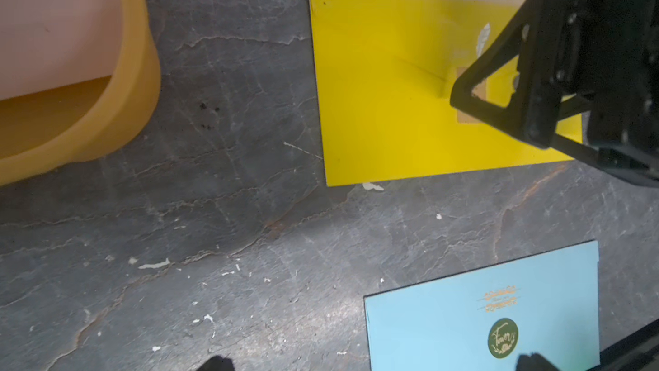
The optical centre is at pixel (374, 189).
> If the camera's axes are x forward, y left, z up, what are the coordinates of the light blue envelope relative to the camera, in centimeters?
22.2, -5.2, -10.9
> What is the position of the green seal in centimeters, measured from the camera along the axes x forward, y left, z up?
24.1, -10.4, -10.0
